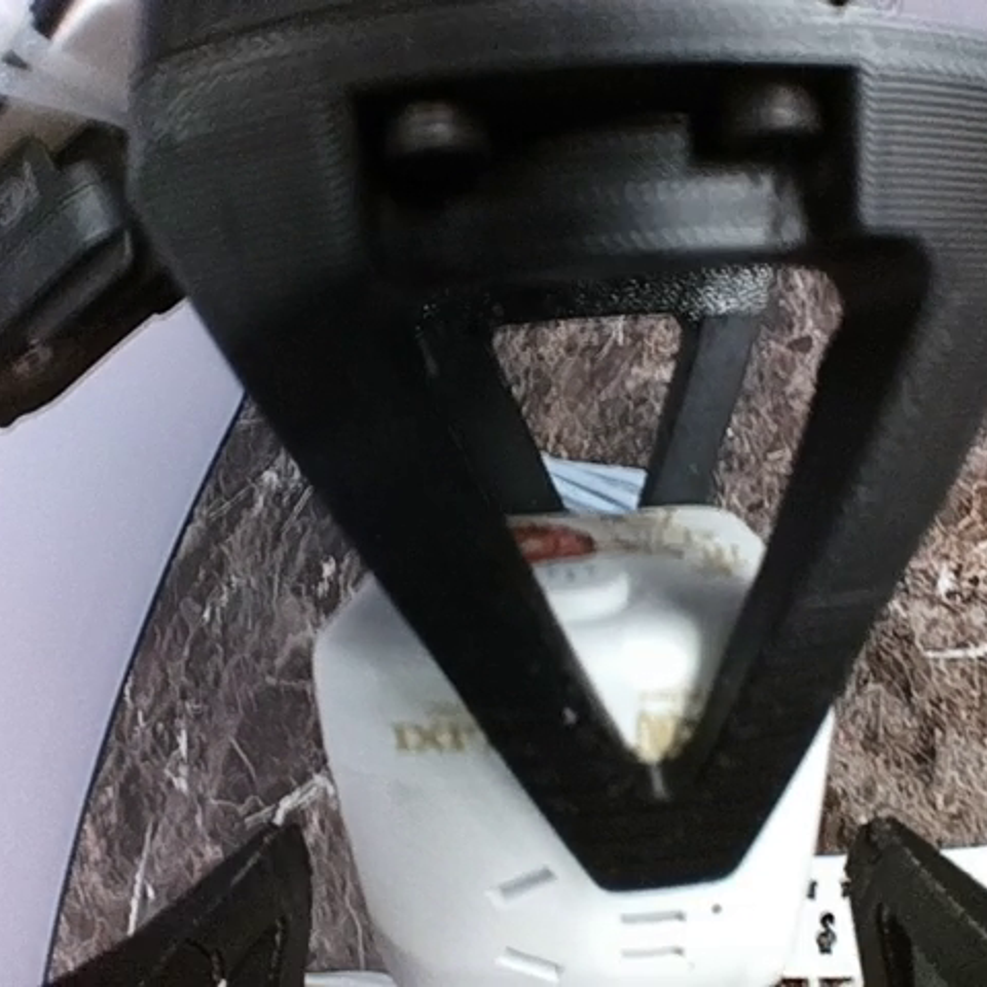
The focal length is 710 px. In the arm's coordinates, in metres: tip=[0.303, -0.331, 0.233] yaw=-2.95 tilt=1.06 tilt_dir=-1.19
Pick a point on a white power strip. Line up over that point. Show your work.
White power strip: at (823, 955)
Going straight down, the gripper lands at: (587, 869)
Gap right in the picture ~ 0.031 m
Gap up in the picture ~ -0.026 m
Picture right, in the arm's axes = (cos(yaw), sin(yaw)) = (cos(-2.95), sin(-2.95)) = (-0.982, -0.190)
Picture up, in the arm's axes = (-sin(yaw), cos(yaw)) = (0.190, -0.982)
Move = gap right * picture right + gap up * picture up = 0.031 * (-0.982, -0.190) + (-0.026) * (0.190, -0.982) = (-0.035, 0.020) m
New position = tip + move = (0.303, -0.331) + (-0.035, 0.020) = (0.268, -0.311) m
Length of the move = sqrt((-0.035)**2 + 0.020**2) = 0.040 m
Lined up before moving (within 0.02 m)? 0.040 >= 0.02, so no
